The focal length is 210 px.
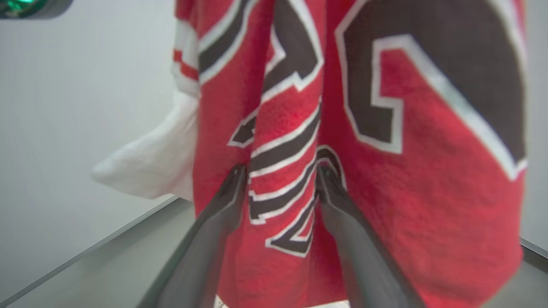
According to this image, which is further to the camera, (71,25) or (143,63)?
(143,63)

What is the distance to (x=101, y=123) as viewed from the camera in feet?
1.25

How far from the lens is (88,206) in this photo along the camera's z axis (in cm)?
43.3

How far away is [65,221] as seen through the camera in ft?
1.36

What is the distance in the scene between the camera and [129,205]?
502mm

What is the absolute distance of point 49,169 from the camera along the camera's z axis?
355 mm

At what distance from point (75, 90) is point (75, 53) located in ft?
0.19

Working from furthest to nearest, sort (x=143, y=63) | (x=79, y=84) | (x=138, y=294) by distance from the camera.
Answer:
1. (x=138, y=294)
2. (x=143, y=63)
3. (x=79, y=84)

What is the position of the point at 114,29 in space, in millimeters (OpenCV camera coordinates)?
(-262, -204, 332)

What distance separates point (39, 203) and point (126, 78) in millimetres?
285

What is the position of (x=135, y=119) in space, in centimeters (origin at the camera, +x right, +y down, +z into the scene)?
(-28.2, -6.9, 42.1)

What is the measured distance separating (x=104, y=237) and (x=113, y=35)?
45.8 cm

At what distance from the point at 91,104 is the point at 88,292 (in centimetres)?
42.9

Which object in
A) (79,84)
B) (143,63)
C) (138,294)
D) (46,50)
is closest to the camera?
(46,50)

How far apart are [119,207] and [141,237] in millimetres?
128

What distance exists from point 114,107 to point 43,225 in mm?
276

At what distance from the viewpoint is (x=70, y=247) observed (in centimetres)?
44.7

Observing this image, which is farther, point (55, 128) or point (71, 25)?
point (55, 128)

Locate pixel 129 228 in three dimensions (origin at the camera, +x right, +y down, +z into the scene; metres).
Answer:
(-0.380, 0.199, 0.540)

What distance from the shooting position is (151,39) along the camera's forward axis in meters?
0.38

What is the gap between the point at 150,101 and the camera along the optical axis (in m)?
0.43

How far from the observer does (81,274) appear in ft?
1.57
